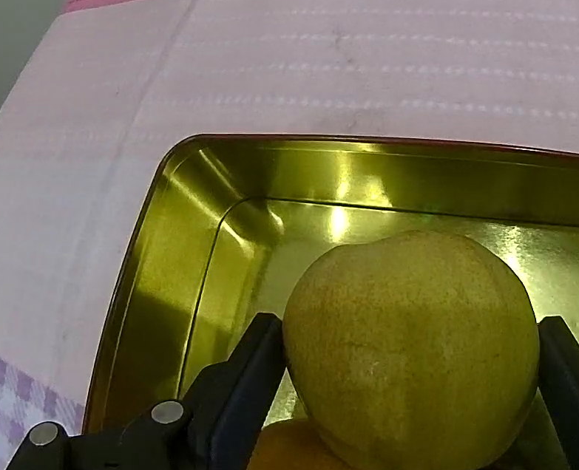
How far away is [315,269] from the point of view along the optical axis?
0.11m

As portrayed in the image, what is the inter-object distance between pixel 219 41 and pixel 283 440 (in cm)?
19.8

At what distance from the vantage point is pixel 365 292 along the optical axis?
94 mm

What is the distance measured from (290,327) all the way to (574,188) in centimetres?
8.6

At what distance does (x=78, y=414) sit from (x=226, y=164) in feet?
0.42

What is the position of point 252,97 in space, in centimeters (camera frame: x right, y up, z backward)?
(-1.9, 6.2, -20.4)

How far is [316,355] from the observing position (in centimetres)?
9.7

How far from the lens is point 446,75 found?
0.576 ft

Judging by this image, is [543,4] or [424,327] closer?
[424,327]

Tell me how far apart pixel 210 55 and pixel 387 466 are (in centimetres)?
20.8

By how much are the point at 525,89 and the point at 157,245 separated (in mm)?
153

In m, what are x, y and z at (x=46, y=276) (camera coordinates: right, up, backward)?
(-0.126, -0.022, -0.209)

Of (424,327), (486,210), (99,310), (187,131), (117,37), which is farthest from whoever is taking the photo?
(117,37)

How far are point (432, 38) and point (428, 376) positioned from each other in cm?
16.0

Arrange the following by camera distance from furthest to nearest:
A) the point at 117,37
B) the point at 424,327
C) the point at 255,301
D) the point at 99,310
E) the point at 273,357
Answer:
the point at 117,37 > the point at 99,310 > the point at 255,301 > the point at 273,357 > the point at 424,327

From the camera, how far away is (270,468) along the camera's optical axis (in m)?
0.11

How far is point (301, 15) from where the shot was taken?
217 millimetres

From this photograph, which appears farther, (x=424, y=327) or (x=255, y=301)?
(x=255, y=301)

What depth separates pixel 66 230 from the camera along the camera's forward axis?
0.704 ft

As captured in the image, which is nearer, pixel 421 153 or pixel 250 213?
pixel 421 153

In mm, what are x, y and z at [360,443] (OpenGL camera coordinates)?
(13, -46, -93)

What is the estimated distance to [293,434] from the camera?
0.384 feet

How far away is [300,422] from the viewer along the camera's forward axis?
12.2cm
